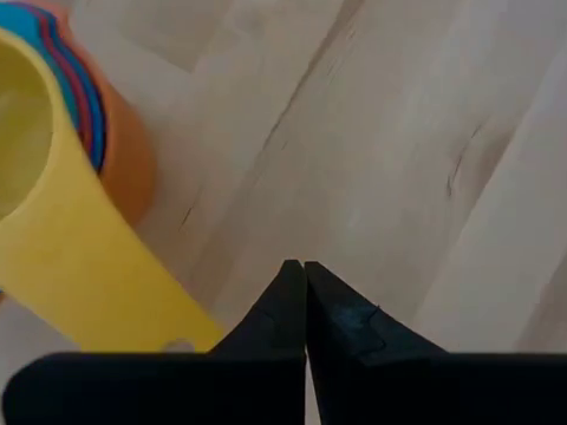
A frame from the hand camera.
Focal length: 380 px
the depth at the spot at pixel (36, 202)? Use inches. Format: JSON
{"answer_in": 3.9}
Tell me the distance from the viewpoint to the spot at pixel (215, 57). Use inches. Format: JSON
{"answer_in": 6.8}
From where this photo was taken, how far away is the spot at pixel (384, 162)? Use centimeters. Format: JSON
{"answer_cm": 16.5}
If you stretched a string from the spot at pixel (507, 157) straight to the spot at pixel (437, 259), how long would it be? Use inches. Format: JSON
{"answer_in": 2.1}
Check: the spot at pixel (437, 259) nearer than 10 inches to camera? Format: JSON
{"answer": true}
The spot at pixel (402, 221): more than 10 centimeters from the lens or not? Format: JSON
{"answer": true}
